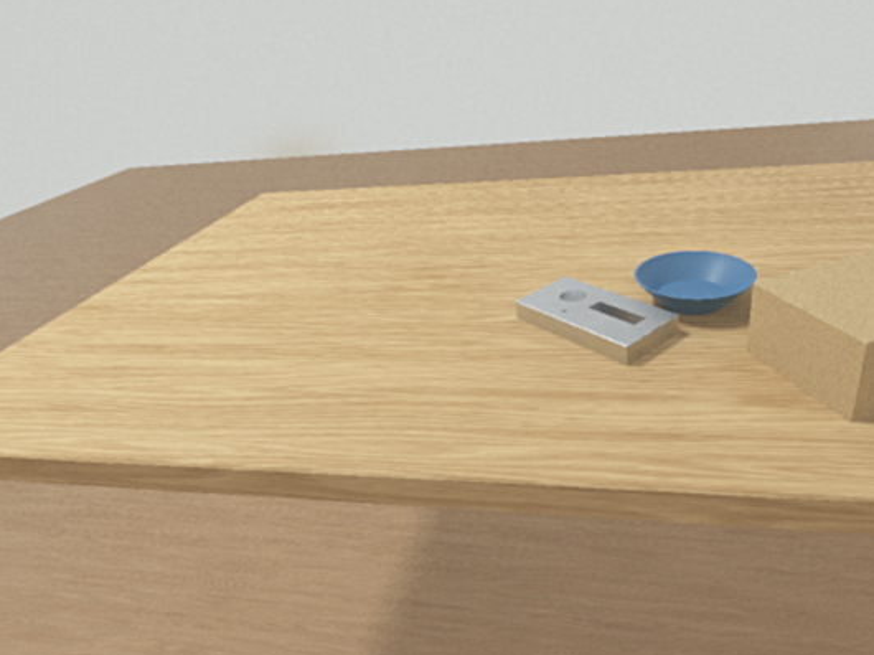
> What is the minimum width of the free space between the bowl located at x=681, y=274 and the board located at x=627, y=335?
0.01 meters
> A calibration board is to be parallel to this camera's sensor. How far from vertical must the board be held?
28°
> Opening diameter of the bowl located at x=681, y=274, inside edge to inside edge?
0.11 meters
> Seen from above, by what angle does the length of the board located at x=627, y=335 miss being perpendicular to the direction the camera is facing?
54°
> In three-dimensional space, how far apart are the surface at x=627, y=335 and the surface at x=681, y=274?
0.15 meters
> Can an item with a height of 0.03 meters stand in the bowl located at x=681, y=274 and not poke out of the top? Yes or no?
no
